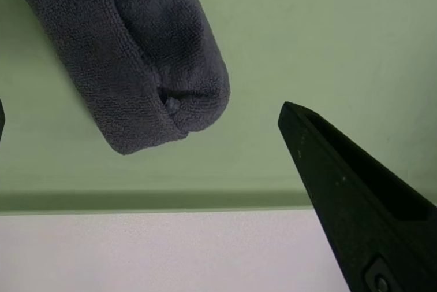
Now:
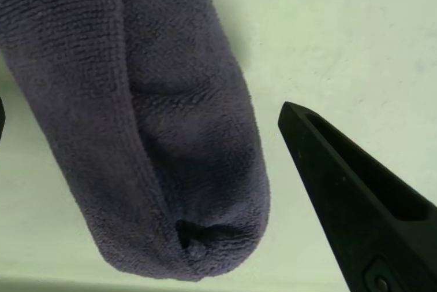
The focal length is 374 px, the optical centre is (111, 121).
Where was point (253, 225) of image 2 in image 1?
[214, 89]
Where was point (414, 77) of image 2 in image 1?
out of view
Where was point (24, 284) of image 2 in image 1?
[50, 198]
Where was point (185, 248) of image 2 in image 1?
[164, 102]
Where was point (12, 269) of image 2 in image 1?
[39, 184]
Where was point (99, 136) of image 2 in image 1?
[91, 17]
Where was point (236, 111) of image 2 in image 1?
out of view
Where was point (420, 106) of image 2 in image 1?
[343, 10]
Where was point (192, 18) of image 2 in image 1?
out of view
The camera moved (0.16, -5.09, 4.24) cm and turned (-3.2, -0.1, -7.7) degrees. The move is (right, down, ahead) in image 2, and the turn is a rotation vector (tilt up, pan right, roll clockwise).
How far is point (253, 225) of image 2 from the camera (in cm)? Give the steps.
Match in image 1: (214, 89)
Lens distortion: small
Without the rotation = (214, 89) rotated by (3.2, 0.1, 7.7) degrees = (220, 82)
Disparity in y = 82 - 225 = -143 px
Pixels from centre = 82 - 121 = -39 px
Depth = (focal length · move down - pixels from centre · move ahead) / disparity = (374 · (-5.09) - (-39) · 4.24) / (-143) = (-1903.66 - (-165.36)) / (-143) = -1738.3 / (-143) = 12.2 cm
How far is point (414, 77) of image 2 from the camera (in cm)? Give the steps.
Match in image 1: out of view, so can't triangulate
Estimated depth ≈ 16.2 cm
